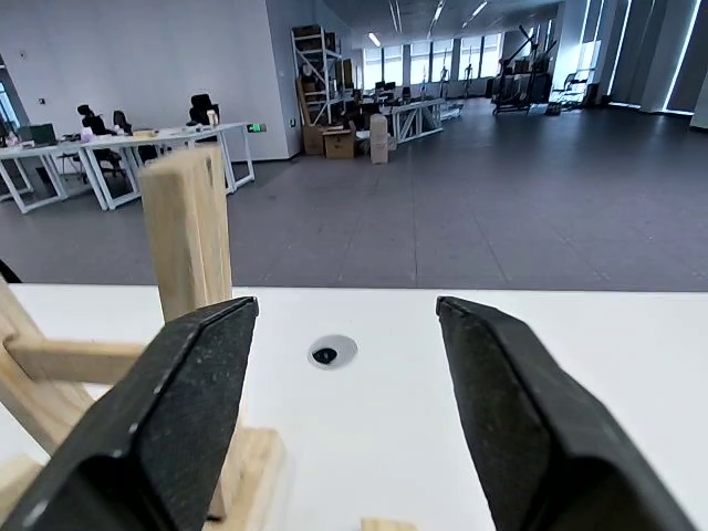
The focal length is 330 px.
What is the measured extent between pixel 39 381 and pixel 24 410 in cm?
2.1

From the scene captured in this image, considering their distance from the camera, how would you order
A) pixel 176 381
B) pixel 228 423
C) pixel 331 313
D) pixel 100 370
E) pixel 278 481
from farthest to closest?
pixel 331 313 > pixel 278 481 > pixel 100 370 > pixel 228 423 > pixel 176 381

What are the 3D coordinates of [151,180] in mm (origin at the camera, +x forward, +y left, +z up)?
(124, 73, 39)

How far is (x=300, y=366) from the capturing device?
37.3 cm

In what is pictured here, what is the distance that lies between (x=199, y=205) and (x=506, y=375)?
0.410ft

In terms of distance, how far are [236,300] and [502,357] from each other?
70 millimetres

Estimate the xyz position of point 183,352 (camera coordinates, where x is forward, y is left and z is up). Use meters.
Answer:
(0.064, 0.032, -0.012)

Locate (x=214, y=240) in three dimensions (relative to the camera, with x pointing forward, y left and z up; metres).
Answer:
(0.149, 0.060, 0.020)

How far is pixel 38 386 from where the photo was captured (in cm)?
21.1

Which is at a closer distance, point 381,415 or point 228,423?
point 228,423

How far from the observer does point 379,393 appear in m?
0.331

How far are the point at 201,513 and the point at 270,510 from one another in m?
0.217

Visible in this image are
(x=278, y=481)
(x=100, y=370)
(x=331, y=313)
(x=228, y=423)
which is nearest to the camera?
(x=228, y=423)

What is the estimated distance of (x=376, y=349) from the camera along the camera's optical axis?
386 mm

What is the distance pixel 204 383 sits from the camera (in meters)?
0.070

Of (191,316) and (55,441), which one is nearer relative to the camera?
(191,316)

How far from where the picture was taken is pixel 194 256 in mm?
139

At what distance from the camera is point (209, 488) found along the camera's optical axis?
72 millimetres

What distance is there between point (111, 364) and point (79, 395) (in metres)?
0.071

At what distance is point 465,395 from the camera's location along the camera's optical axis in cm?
8.1

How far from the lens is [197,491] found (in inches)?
2.63

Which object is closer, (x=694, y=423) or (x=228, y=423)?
(x=228, y=423)
